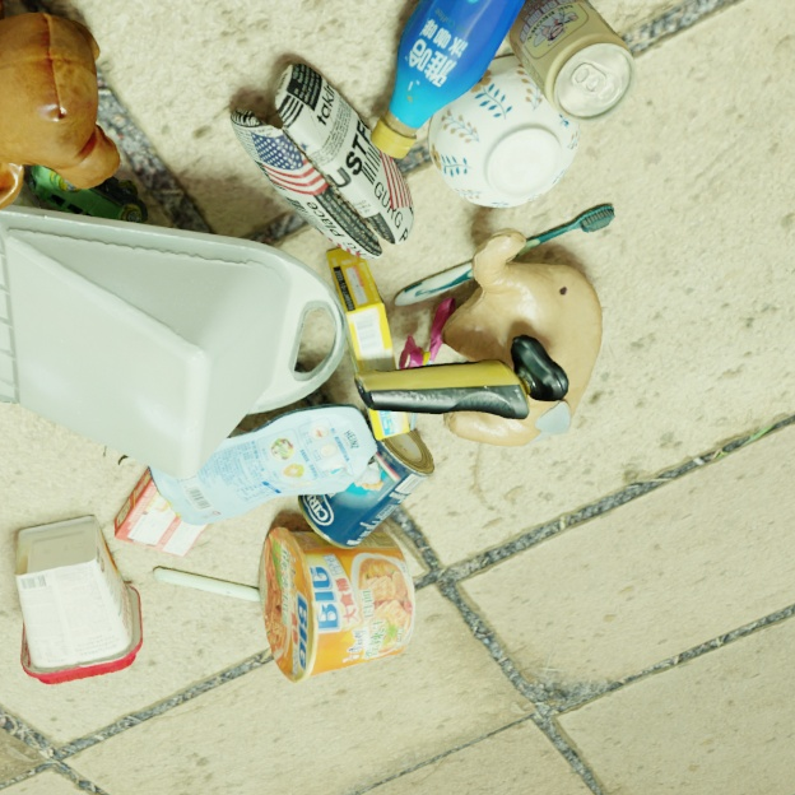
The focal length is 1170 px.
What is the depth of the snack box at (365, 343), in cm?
95.3
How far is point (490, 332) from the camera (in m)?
0.93
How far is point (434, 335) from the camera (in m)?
1.00
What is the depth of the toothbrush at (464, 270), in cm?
95.8
